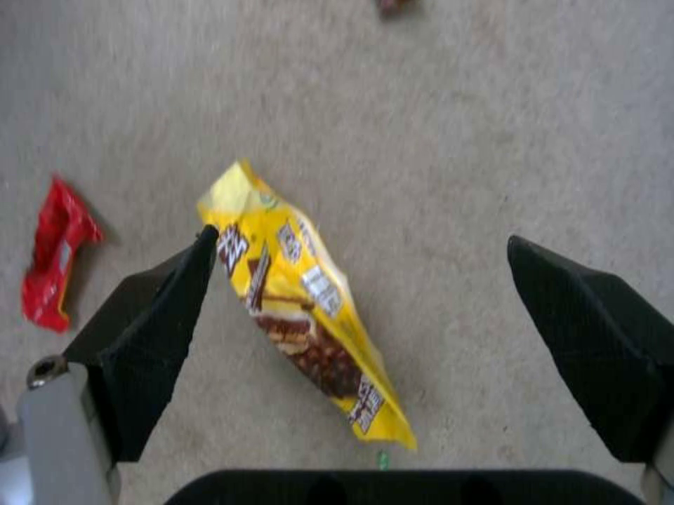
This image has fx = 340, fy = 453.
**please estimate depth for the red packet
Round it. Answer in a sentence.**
The red packet sits about 8 inches away.

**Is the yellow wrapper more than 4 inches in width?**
No.

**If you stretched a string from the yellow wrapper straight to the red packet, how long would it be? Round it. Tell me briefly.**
~6 inches

